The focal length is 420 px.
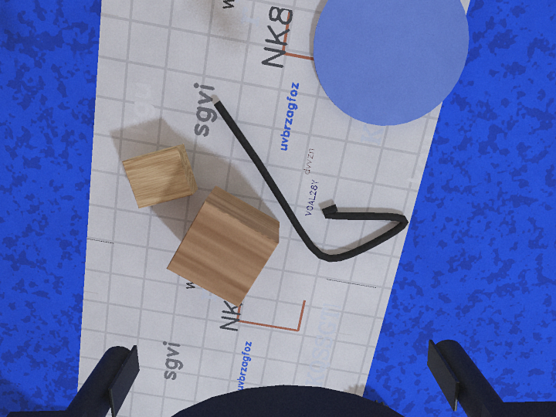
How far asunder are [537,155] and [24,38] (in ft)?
1.08

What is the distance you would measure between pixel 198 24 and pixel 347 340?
235 mm

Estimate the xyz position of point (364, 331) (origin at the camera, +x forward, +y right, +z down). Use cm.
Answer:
(30.4, 6.2, 8.9)

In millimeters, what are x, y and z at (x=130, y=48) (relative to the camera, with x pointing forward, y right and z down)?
(255, -90, -98)

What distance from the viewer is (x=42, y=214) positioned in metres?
0.28

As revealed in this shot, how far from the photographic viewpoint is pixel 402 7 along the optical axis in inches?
9.61

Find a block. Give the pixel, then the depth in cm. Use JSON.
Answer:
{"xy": [226, 246], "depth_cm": 24.2}

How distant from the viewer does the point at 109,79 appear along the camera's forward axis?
26.0 cm

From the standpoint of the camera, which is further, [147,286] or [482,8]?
[147,286]

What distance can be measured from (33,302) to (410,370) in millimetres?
280

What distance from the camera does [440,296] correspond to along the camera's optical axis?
29.6 centimetres

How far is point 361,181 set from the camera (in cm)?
27.5

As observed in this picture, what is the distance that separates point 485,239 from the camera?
0.28 m

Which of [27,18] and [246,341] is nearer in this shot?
[27,18]

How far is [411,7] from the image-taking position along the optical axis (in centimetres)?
24.4

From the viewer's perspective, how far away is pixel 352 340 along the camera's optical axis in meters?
0.31

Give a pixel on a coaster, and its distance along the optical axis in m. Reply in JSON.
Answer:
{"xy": [390, 56], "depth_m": 0.251}

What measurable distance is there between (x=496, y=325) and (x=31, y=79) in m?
0.35

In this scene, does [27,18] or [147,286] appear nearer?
[27,18]
